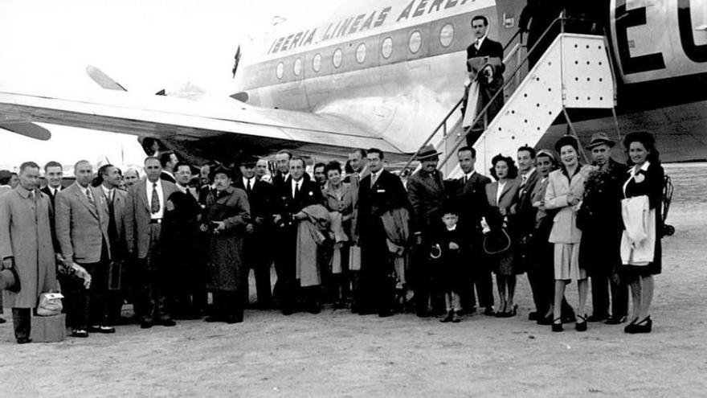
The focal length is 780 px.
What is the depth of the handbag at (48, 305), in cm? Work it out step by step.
Edges: (36, 307), (63, 307)
Real size: about 23.4 cm
Apparent size = 63 - 36 = 27 px
Distance = focal length * real size / apparent size = 780 * 23.4 / 27 = 676.0 cm
